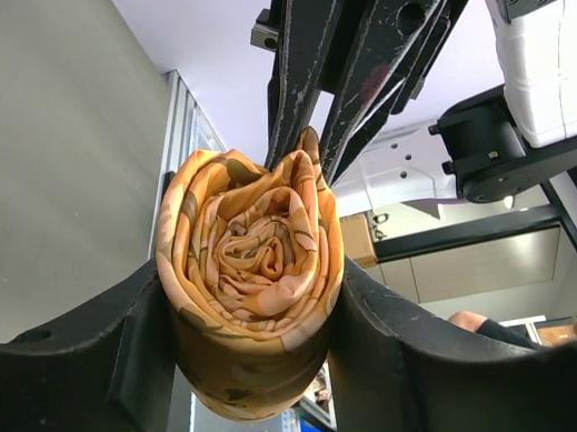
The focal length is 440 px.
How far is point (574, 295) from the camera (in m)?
3.096
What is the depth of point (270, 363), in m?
0.096
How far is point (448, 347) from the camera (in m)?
0.068
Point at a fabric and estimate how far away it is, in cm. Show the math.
Pixel: (250, 245)
Edges: (230, 151), (280, 411)
Size in the image = √((280 − 230)² + (411 − 151)²) = 265 px
Physical size ≈ 7.2 cm
Depth = focal length × physical size ÷ size in the image = 440 × 7.2 ÷ 265 = 12.0 cm
